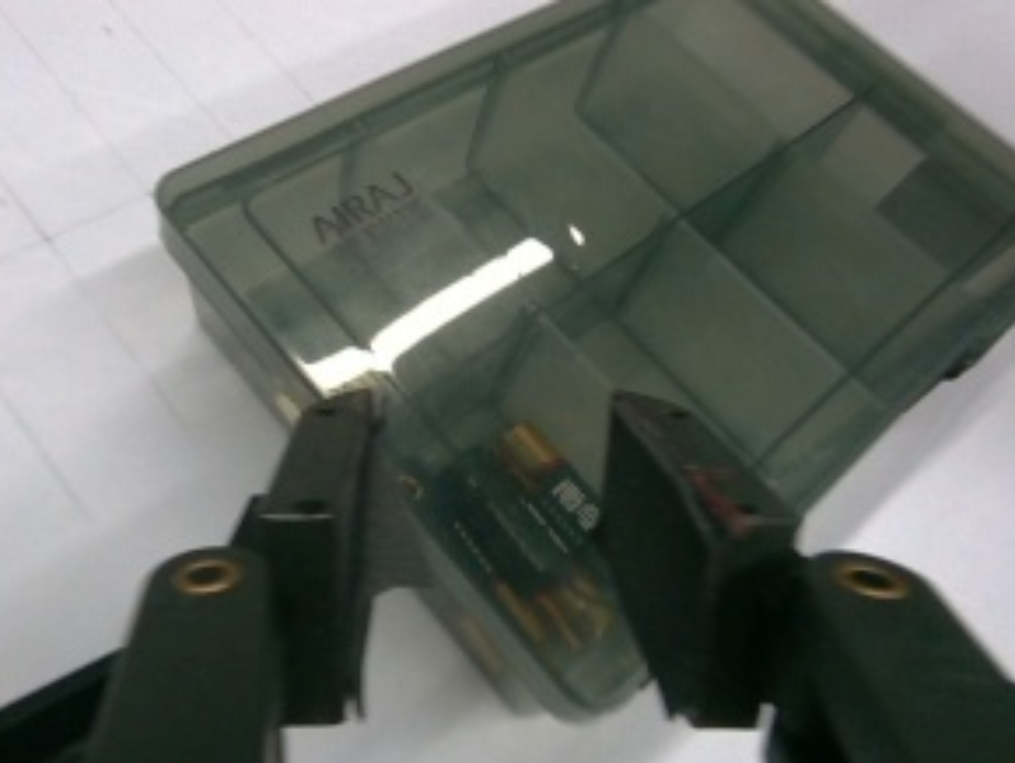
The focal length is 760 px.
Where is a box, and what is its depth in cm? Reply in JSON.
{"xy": [740, 145], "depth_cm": 20.8}
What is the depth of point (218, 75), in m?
0.233
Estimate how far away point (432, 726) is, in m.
0.160
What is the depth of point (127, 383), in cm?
18.3
